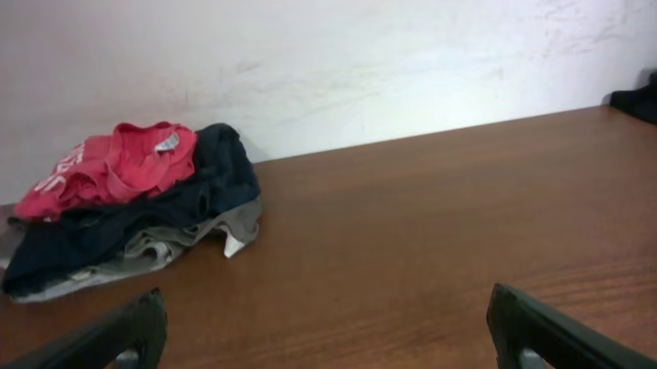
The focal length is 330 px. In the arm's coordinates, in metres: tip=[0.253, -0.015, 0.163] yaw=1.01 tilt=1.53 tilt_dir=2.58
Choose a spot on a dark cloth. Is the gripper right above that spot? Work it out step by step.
Dark cloth: at (67, 245)
Where the gripper would land: below the picture
Offset right in the picture ≈ -0.306 m
Offset up in the picture ≈ 0.222 m
Picture right, in the arm's axes = (cos(yaw), sin(yaw)) = (cos(1.01), sin(1.01)) = (0.532, 0.847)
Picture up, in the arm's axes = (-sin(yaw), cos(yaw)) = (-0.847, 0.532)
Move = offset right · picture right + offset up · picture up = -0.306 · (0.532, 0.847) + 0.222 · (-0.847, 0.532) = (-0.351, -0.141) m
Goal = tip + move = (0.253, -0.015) + (-0.351, -0.141) = (-0.098, -0.156) m
Distance to move = √((-0.351)² + (-0.141)²) = 0.378 m
Lined up (within 0.02 m)? 0.378 ≥ 0.02, so no
